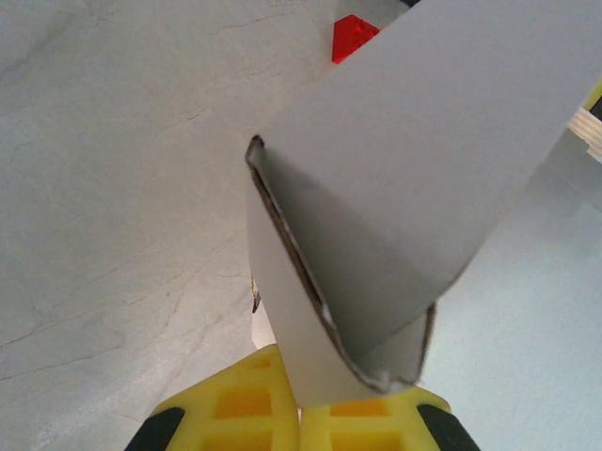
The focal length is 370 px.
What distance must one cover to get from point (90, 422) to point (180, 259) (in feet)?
0.334

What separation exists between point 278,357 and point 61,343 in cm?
16.7

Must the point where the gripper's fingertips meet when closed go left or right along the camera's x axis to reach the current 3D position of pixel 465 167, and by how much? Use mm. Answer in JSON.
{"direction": "right", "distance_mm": 24}

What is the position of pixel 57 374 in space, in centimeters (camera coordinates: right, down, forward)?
(-12.5, 7.8, 19.2)

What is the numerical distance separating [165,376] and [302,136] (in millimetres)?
214

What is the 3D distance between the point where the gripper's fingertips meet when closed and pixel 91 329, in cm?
15.8

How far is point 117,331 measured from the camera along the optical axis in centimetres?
20.9

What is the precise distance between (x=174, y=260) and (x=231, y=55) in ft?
0.453

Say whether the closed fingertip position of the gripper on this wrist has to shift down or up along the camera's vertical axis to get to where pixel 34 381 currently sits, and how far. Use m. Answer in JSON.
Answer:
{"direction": "down", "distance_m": 0.044}

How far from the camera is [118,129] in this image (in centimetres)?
20.2

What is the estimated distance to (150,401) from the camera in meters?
0.224

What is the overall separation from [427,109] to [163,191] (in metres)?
0.190

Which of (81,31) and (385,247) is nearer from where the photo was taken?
(385,247)

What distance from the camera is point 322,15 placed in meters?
0.286

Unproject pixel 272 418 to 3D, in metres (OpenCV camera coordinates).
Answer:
(-0.004, 0.032, 0.061)

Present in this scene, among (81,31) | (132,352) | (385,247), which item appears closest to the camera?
(385,247)

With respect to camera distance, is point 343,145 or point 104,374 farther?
point 104,374

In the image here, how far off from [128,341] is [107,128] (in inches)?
4.78

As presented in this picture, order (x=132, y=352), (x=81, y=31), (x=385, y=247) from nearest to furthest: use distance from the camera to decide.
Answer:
(x=385, y=247) < (x=81, y=31) < (x=132, y=352)

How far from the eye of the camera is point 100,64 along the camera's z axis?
0.194 meters

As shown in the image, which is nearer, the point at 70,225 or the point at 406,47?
the point at 406,47

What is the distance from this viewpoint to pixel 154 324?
22.2 centimetres

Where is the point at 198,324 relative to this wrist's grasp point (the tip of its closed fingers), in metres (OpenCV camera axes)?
(-0.064, 0.029, 0.147)

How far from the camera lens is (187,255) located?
0.763 feet

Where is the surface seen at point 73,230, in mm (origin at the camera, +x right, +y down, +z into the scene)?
(-116, 2, 192)

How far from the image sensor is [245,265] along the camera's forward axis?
259 mm

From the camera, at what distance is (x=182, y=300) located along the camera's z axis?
23.2cm
